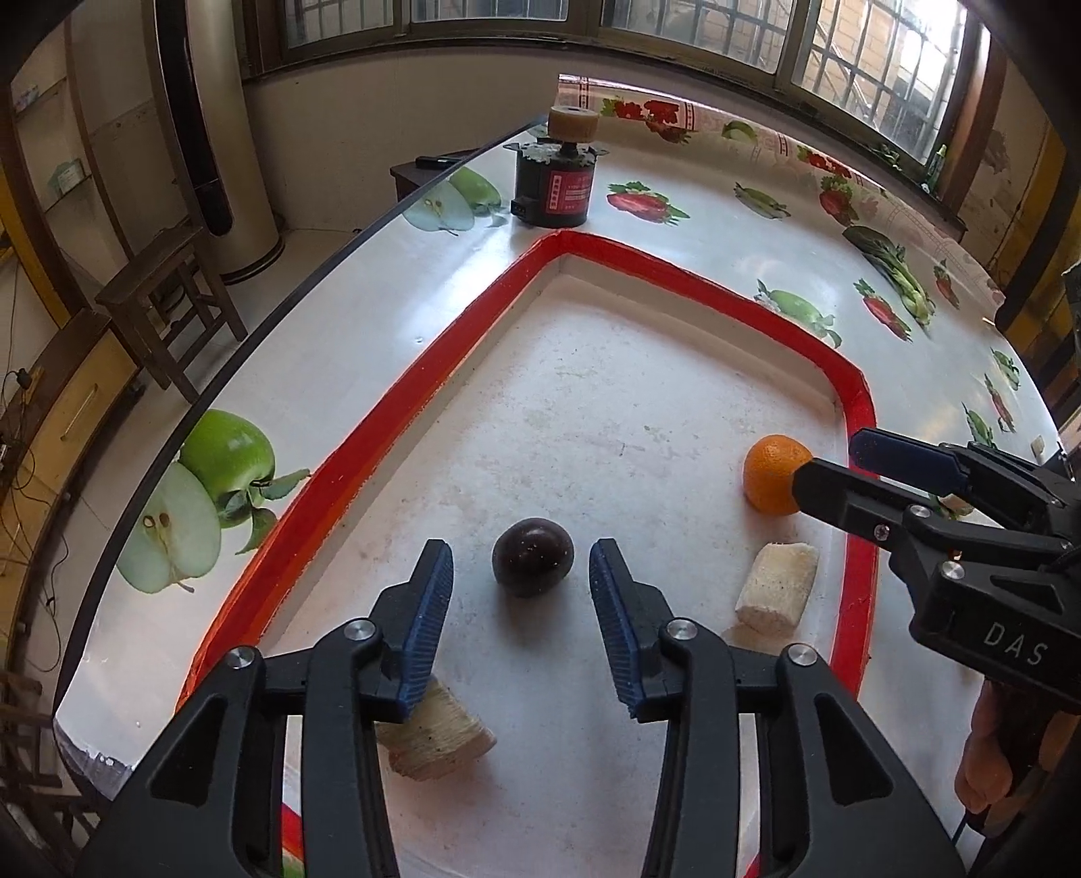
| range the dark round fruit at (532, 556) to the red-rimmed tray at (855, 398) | 8.1 inches |
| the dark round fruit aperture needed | 1.1 inches |
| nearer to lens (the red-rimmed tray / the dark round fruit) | the dark round fruit |
